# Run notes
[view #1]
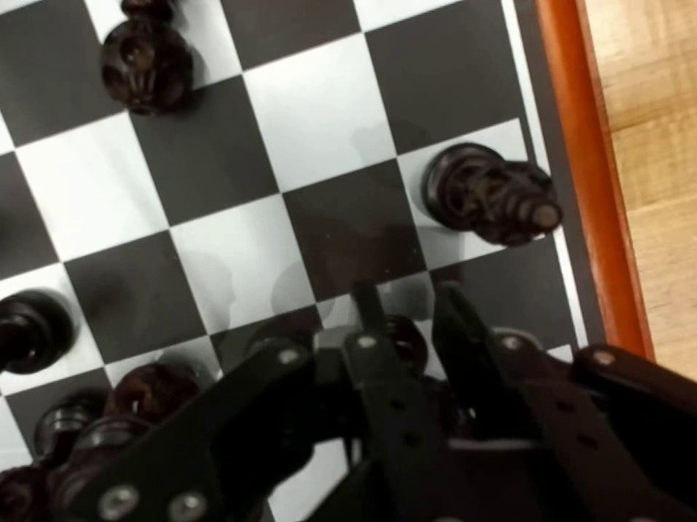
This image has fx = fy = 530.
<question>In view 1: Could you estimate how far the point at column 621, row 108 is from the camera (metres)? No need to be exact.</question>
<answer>The depth of the point at column 621, row 108 is 0.19 m.</answer>
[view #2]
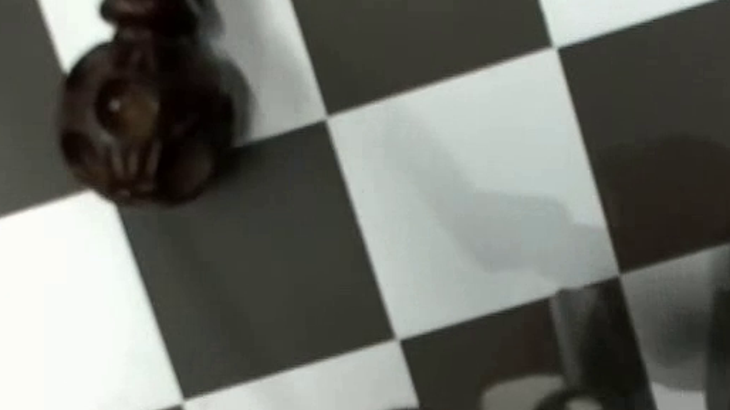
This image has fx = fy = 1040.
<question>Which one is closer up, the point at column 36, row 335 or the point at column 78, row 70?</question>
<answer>Of the point at column 36, row 335 and the point at column 78, row 70, the shallower in depth is the point at column 78, row 70.</answer>
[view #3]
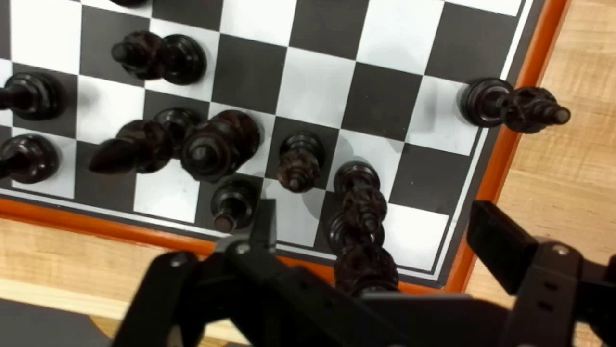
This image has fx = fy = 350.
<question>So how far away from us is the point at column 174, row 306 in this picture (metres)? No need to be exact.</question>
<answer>From the viewpoint of this photo, the point at column 174, row 306 is 0.09 m away.</answer>
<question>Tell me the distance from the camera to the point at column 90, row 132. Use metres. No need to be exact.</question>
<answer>The point at column 90, row 132 is at a depth of 0.22 m.</answer>
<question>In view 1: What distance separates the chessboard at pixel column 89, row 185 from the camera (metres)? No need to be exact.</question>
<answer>The distance between the camera and the chessboard at pixel column 89, row 185 comes out to 0.17 m.</answer>
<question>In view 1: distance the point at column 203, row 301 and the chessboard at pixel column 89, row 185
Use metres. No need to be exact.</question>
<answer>The 3D distance between the point at column 203, row 301 and the chessboard at pixel column 89, row 185 comes to 0.05 m.</answer>
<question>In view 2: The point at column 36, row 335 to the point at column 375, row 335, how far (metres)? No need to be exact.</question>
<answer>Measured point to point, the point at column 36, row 335 and the point at column 375, row 335 are 0.06 m apart.</answer>
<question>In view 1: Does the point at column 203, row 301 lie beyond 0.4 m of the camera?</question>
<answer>no</answer>
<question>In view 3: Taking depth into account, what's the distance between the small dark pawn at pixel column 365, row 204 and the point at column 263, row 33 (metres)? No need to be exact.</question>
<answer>distance from the small dark pawn at pixel column 365, row 204 to the point at column 263, row 33 is roughly 0.11 m</answer>
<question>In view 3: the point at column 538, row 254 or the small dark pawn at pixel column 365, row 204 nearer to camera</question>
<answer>Depth-wise, of the point at column 538, row 254 and the small dark pawn at pixel column 365, row 204, the nearer is the point at column 538, row 254.</answer>
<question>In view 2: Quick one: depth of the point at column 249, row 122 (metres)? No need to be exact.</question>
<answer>The point at column 249, row 122 sits 0.18 m from the camera.</answer>
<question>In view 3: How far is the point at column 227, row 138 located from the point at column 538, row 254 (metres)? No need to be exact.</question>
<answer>The distance from the point at column 227, row 138 to the point at column 538, row 254 is 0.12 m.</answer>
